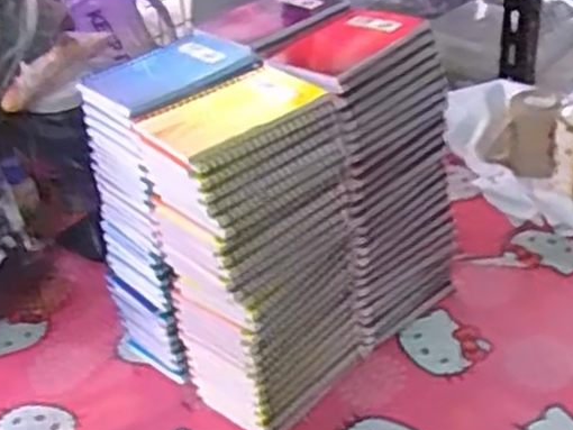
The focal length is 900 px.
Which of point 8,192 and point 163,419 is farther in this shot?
point 8,192

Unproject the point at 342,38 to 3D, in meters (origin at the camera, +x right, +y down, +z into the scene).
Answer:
(0.048, -0.154, 0.774)

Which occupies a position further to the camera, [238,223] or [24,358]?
[24,358]

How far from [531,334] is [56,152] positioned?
572 mm

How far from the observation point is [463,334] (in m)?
0.853

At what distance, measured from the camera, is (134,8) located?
1.204m

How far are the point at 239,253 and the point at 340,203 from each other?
110 mm

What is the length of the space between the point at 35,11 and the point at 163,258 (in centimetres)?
45.8

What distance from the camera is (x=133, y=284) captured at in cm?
82.9

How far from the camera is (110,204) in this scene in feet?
2.565

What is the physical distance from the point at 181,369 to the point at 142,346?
0.053m

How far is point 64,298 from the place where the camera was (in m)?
0.949

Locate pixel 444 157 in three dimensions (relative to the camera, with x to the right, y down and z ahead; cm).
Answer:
(14.6, -5.4, 84.2)

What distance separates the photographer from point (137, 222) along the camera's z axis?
0.760 meters

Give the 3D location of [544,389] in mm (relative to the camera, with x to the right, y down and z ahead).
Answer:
(219, 147, 795)

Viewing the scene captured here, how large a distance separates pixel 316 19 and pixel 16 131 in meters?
0.406

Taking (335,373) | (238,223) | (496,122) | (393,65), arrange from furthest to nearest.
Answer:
(496,122) → (335,373) → (393,65) → (238,223)

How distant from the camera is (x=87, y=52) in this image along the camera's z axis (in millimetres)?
1081

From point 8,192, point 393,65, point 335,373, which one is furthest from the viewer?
point 8,192

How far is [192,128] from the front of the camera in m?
0.687

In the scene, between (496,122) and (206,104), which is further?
(496,122)

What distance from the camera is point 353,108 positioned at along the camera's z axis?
712 millimetres

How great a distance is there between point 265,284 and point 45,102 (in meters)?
0.423
